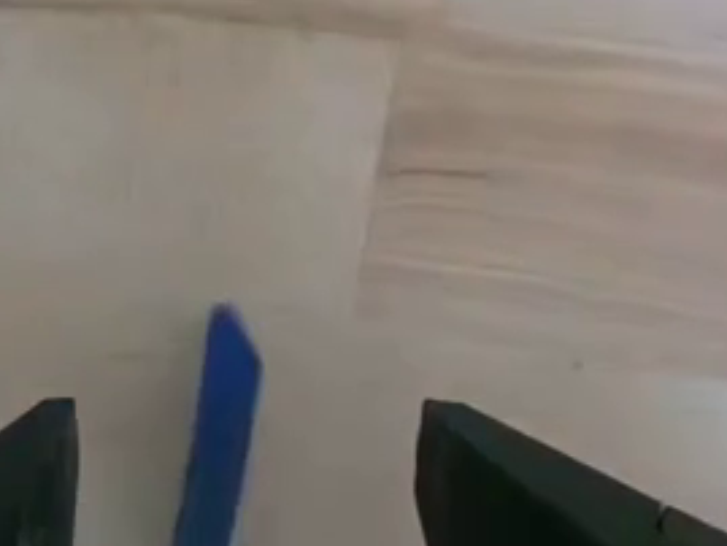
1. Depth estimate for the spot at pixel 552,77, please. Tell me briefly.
The camera is 13.0 centimetres from the spot at pixel 552,77.
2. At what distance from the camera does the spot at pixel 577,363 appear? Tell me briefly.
Looks like 13.0 centimetres.
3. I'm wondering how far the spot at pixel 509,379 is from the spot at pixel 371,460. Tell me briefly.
I get 2.2 centimetres.
